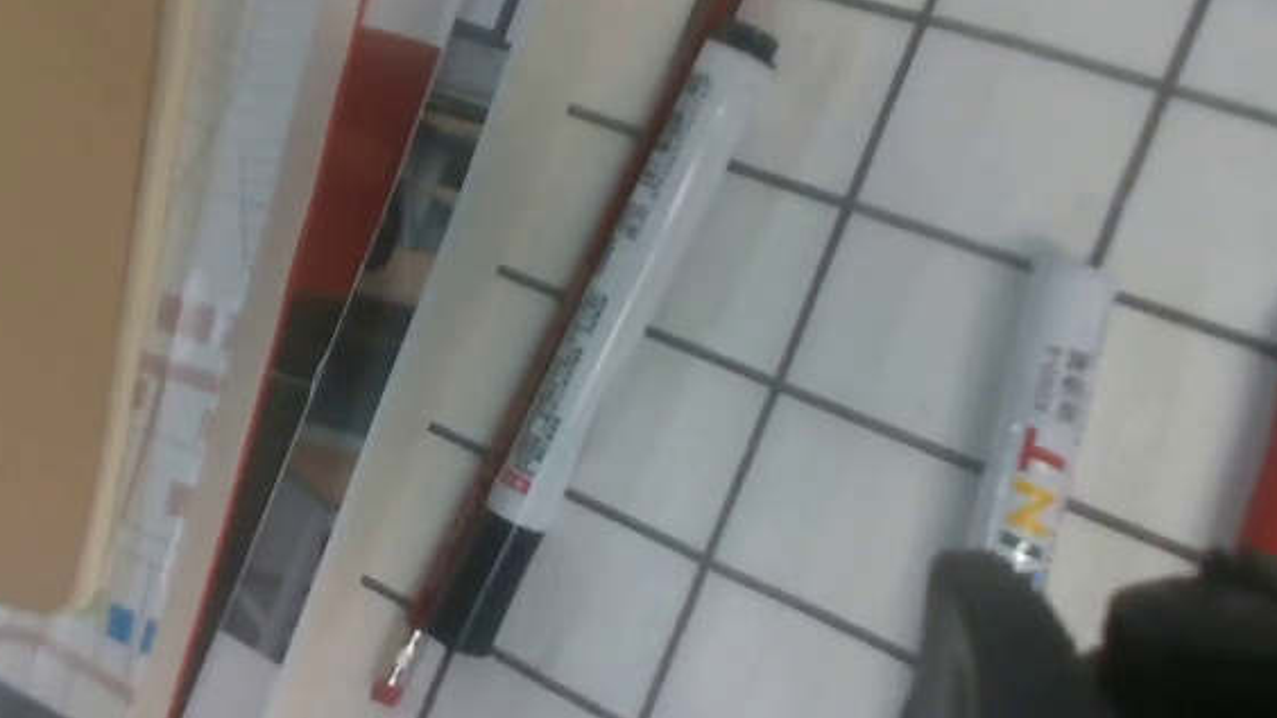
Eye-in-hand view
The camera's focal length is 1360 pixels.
Whats the length of the white marker @ (698,146)
Give it in centimetres. Don't use digits. Fourteen centimetres
How far away from the viewer does the white marker @ (698,146) sit (centimetres)? Don't use digits. Twenty-eight centimetres
